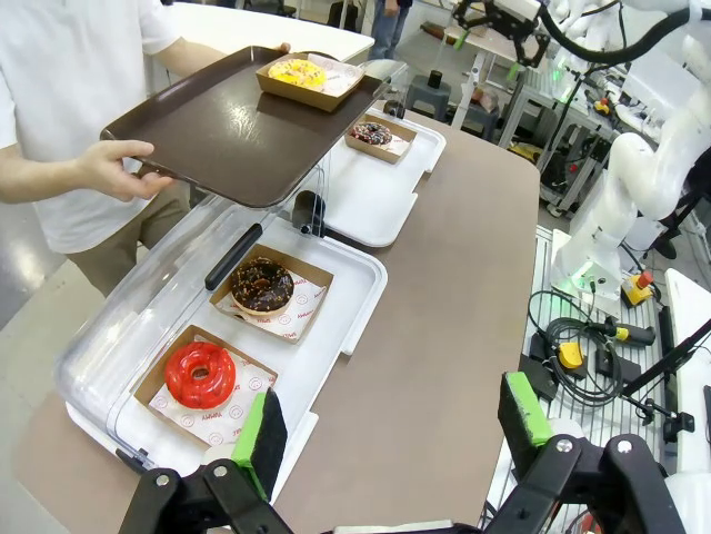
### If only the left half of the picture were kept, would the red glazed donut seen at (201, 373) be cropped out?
No.

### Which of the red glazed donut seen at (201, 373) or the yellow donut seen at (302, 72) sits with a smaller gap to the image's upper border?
The yellow donut.

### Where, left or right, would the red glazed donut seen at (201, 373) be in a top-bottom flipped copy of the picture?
Left.

